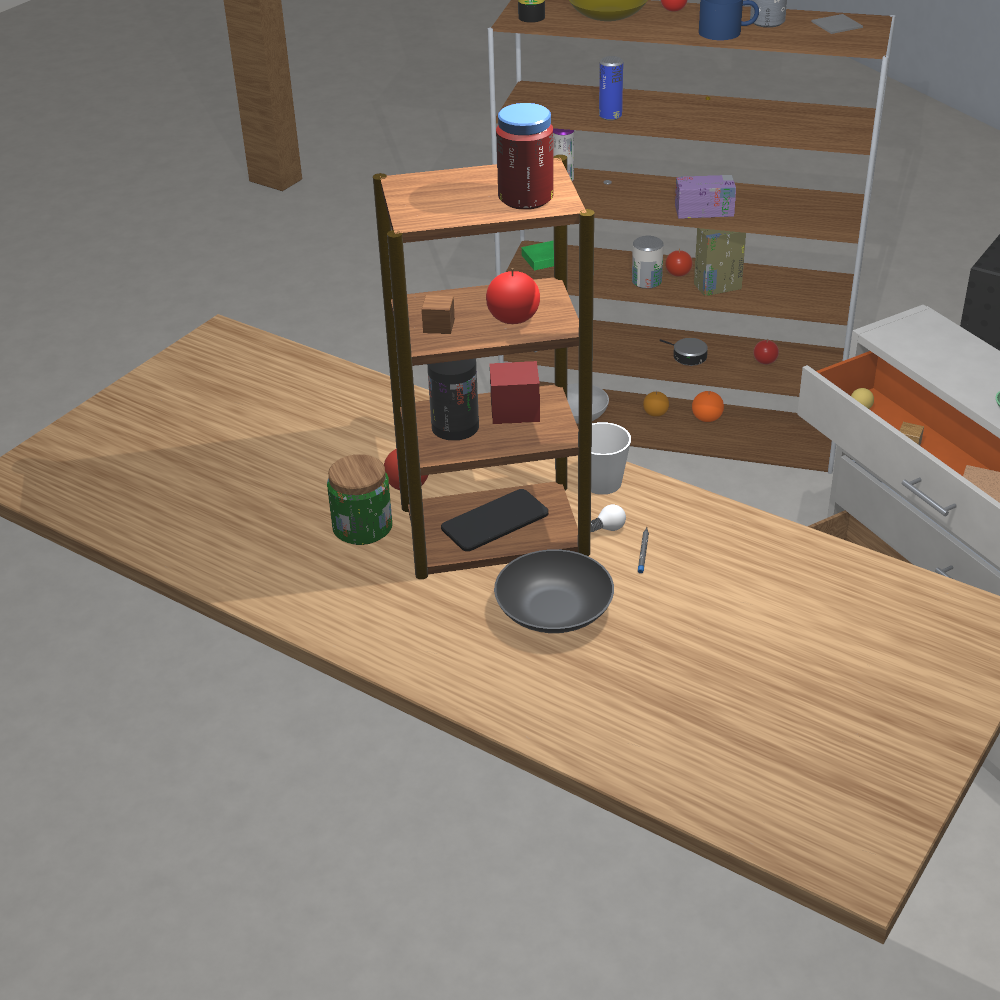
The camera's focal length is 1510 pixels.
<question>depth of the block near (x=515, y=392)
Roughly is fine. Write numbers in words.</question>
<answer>seven feet</answer>
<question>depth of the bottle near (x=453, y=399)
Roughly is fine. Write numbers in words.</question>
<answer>seven feet</answer>
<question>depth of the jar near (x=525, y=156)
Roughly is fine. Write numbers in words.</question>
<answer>six feet</answer>
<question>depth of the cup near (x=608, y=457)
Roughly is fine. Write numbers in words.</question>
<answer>seven feet</answer>
